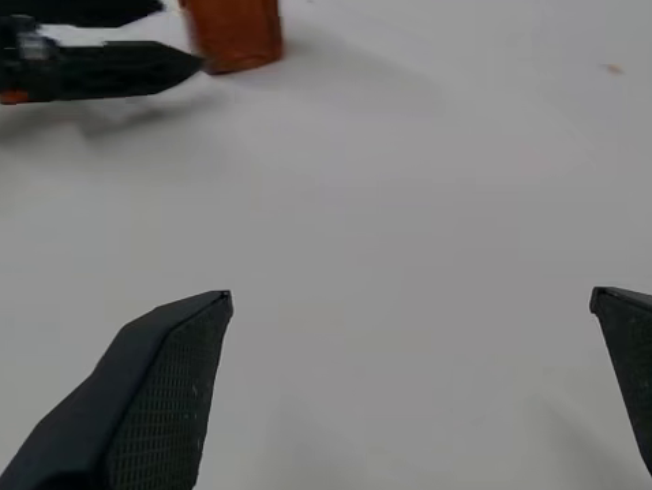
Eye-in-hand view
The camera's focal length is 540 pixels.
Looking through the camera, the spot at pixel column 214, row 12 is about 31.4 centimetres away.
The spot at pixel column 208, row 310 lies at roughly 9.1 centimetres from the camera.
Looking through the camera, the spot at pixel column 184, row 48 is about 37.4 centimetres away.
